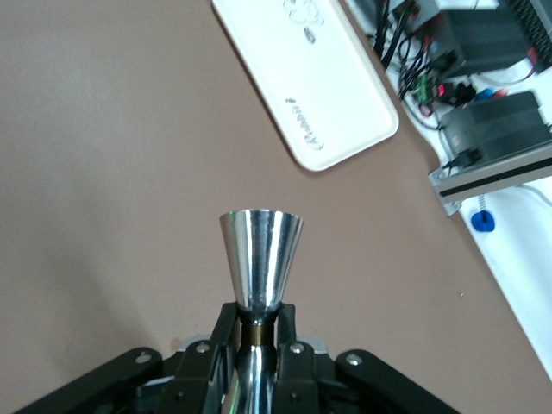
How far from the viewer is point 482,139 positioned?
1.920 ft

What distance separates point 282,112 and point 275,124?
22 mm

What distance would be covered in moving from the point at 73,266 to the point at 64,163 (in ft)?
0.36

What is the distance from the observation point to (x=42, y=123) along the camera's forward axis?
1.154 ft

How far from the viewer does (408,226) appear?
0.53m

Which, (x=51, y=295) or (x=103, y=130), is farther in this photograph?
(x=103, y=130)

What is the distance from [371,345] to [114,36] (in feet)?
1.70

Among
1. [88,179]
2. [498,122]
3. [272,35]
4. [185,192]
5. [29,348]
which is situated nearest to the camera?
[29,348]

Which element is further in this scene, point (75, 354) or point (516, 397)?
point (516, 397)

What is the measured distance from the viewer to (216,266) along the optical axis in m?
0.40

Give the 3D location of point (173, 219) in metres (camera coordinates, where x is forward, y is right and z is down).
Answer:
(0.387, -0.121, 0.010)

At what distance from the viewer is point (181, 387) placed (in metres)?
0.09

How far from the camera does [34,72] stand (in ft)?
1.18

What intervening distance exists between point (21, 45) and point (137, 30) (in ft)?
0.41

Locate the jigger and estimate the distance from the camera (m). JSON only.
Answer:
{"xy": [261, 259], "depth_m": 0.141}

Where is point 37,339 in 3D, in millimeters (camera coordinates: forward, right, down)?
(312, -227, 121)

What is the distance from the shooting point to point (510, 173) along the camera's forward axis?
1.538 feet

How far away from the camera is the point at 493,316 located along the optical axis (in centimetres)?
57.1
